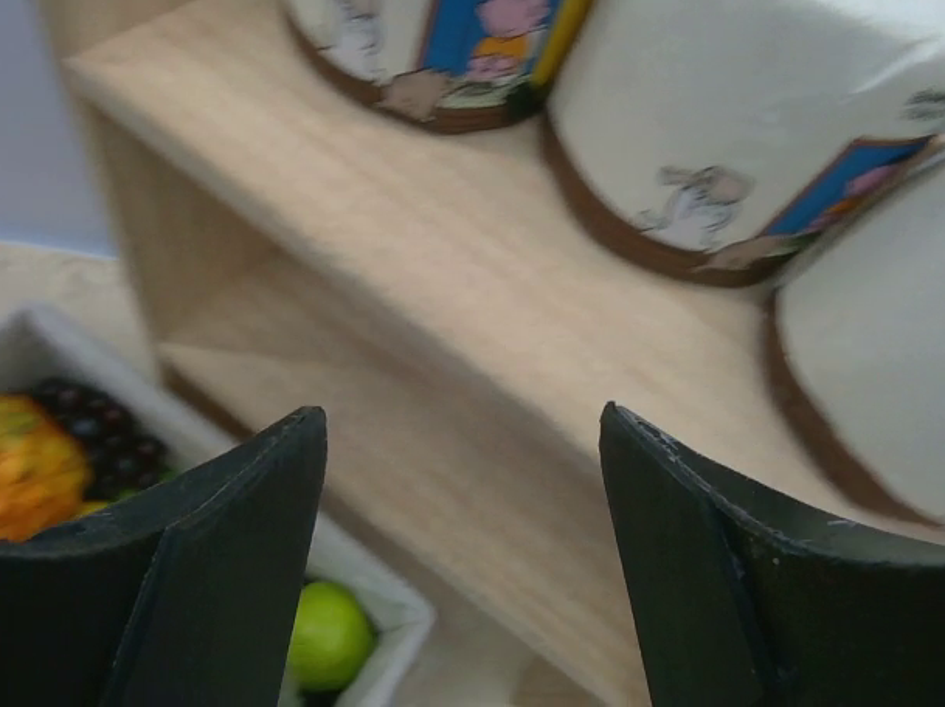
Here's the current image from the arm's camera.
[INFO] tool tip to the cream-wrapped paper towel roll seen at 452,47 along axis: 12.7 cm
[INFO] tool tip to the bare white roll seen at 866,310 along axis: 4.9 cm
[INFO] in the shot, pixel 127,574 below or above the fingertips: Below
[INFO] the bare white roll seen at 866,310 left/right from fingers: Right by 12.8 cm
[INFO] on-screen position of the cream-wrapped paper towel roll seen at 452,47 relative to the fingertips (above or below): Above
